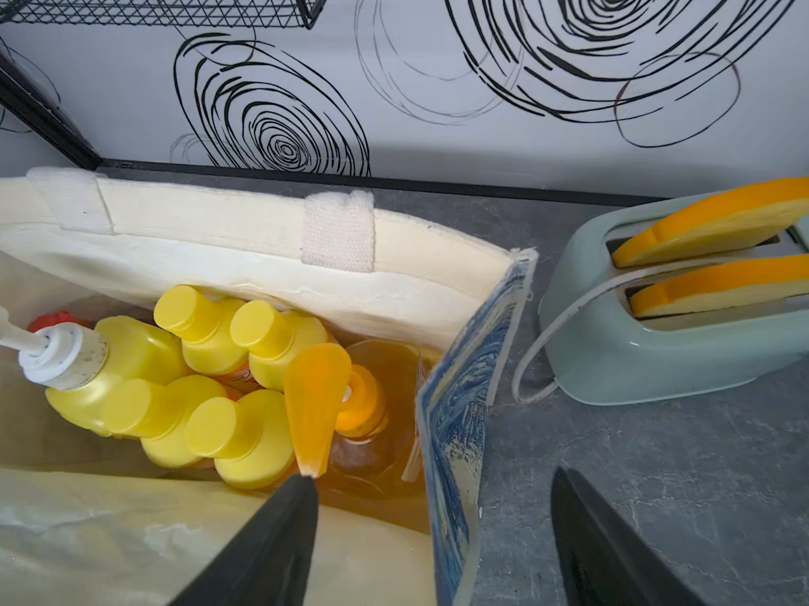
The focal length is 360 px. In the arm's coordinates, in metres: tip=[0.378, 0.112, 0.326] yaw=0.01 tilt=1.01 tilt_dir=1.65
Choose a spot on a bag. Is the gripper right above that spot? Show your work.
Bag: pixel (60, 518)
Where the gripper would land: (466, 508)
Error right in the image ≈ -0.199 m
Error up in the image ≈ -0.010 m
Image right, in the arm's axes = (cos(yaw), sin(yaw)) = (cos(0.01), sin(0.01)) = (1.000, 0.010)
Image up, in the arm's axes = (-sin(yaw), cos(yaw)) = (-0.010, 1.000)
Move = error right × image right + error up × image up = -0.199 × (1.000, 0.010) + (-0.010) × (-0.010, 1.000) = (-0.199, -0.012) m
New position = tip + move = (0.378, 0.112) + (-0.199, -0.012) = (0.179, 0.100) m
Distance to move = √((-0.199)² + (-0.012)²) = 0.199 m
Lined up (within 0.02 m)? 0.199 ≥ 0.02, so no
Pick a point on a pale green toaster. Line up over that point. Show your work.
Pale green toaster: pixel (619, 357)
Where the gripper would land: (466, 508)
Error right in the image ≈ 0.124 m
Error up in the image ≈ 0.092 m
Image right, in the arm's axes = (cos(yaw), sin(yaw)) = (cos(0.01), sin(0.01)) = (1.000, 0.010)
Image up, in the arm's axes = (-sin(yaw), cos(yaw)) = (-0.010, 1.000)
Move = error right × image right + error up × image up = 0.124 × (1.000, 0.010) + 0.092 × (-0.010, 1.000) = (0.123, 0.093) m
New position = tip + move = (0.378, 0.112) + (0.123, 0.093) = (0.501, 0.205) m
Distance to move = √(0.123² + 0.093²) = 0.154 m
Lined up before moving (within 0.02 m)? 0.154 ≥ 0.02, so no
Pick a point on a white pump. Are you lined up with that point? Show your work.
White pump: pixel (63, 353)
Where the gripper would land: (466, 508)
Error right in the image ≈ -0.226 m
Error up in the image ≈ 0.066 m
Image right, in the arm's axes = (cos(yaw), sin(yaw)) = (cos(0.01), sin(0.01)) = (1.000, 0.010)
Image up, in the arm's axes = (-sin(yaw), cos(yaw)) = (-0.010, 1.000)
Move = error right × image right + error up × image up = -0.226 × (1.000, 0.010) + 0.066 × (-0.010, 1.000) = (-0.227, 0.064) m
New position = tip + move = (0.378, 0.112) + (-0.227, 0.064) = (0.151, 0.176) m
Distance to move = √((-0.227)² + 0.064²) = 0.236 m
Lined up (within 0.02 m)? 0.236 ≥ 0.02, so no
